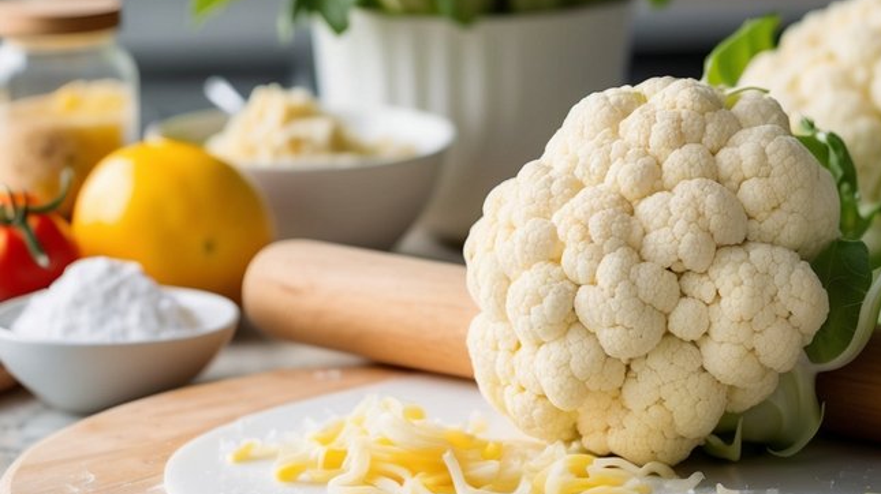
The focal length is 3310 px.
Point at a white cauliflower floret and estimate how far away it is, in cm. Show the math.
Location: (652, 268)
Edges: (515, 423), (784, 115)
Span in pixels = √((784 − 515)² + (423 − 115)²) = 409 px
Actual span ≈ 14.3 cm
Distance from the camera = focal length × actual span / span in pixels = 3310 × 14.3 / 409 = 115.7 cm
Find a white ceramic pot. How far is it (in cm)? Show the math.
Location: (476, 86)
Edges: (323, 100), (624, 70)
Span in pixels = √((624 − 323)² + (100 − 70)²) = 302 px
Actual span ≈ 13.8 cm
Distance from the camera = focal length × actual span / span in pixels = 3310 × 13.8 / 302 = 151.3 cm
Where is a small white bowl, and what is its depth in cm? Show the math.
Location: (343, 182)
Edges: (146, 135), (436, 182)
Span in pixels = √((436 − 146)² + (182 − 135)²) = 294 px
Actual span ≈ 12.5 cm
Distance from the camera = focal length × actual span / span in pixels = 3310 × 12.5 / 294 = 140.7 cm
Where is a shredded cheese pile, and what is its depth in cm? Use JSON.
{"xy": [455, 475], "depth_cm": 113.4}
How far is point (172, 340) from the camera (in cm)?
126.3
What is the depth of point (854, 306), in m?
1.169
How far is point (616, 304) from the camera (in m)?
1.143
